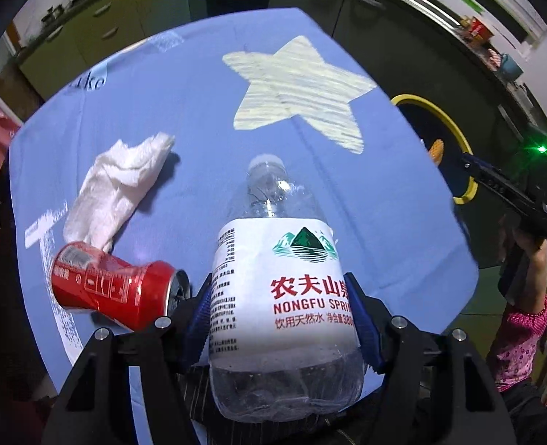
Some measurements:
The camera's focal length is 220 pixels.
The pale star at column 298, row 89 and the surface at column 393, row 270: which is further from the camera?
the pale star at column 298, row 89
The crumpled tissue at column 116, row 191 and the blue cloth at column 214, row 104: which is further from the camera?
the blue cloth
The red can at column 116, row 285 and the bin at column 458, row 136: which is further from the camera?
the bin
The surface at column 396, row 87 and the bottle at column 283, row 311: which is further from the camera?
the surface at column 396, row 87
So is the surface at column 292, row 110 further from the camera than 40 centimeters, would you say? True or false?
false
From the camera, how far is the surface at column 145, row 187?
185 millimeters
